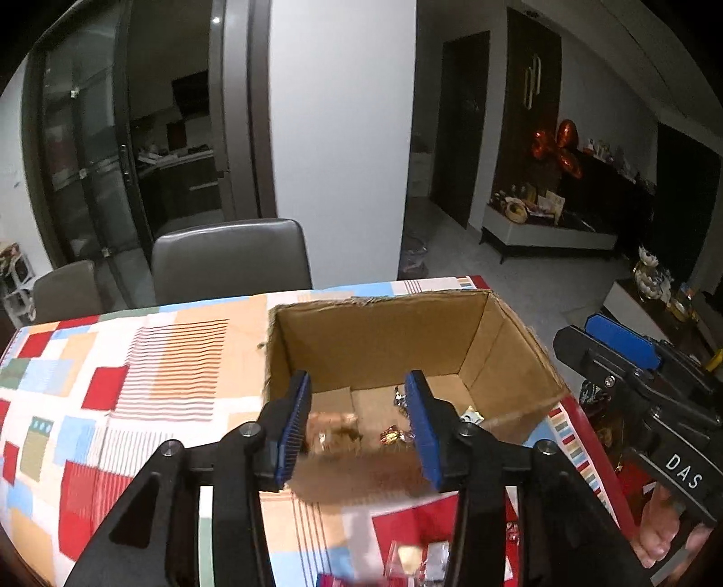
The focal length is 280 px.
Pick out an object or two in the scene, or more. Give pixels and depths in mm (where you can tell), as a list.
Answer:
- patchwork tablecloth [135,361]: 360 mm
- gold-wrapped candy [395,435]
- open cardboard box [384,334]: 289 mm
- blurred brown snack packet [332,433]: 276 mm

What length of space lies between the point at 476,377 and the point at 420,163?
3232mm

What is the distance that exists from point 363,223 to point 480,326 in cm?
106.9

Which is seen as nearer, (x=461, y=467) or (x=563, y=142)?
(x=461, y=467)

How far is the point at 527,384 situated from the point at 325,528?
0.246 m

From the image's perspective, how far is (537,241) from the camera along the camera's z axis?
1953 millimetres

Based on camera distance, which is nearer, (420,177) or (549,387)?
(549,387)

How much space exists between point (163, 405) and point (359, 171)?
3.676 feet

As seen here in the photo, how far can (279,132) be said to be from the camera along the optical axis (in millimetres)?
927

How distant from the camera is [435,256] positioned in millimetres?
2116

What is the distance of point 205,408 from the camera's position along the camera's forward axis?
31.5 centimetres

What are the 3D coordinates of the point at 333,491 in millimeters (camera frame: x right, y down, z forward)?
(-21, 157, 200)

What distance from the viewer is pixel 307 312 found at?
0.838ft

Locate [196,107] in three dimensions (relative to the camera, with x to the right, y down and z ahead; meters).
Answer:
(-1.916, -2.364, 2.228)

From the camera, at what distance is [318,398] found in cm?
32.9

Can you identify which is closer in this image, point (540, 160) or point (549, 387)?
point (549, 387)

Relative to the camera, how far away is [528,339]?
0.732ft

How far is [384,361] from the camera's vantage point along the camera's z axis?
316 millimetres
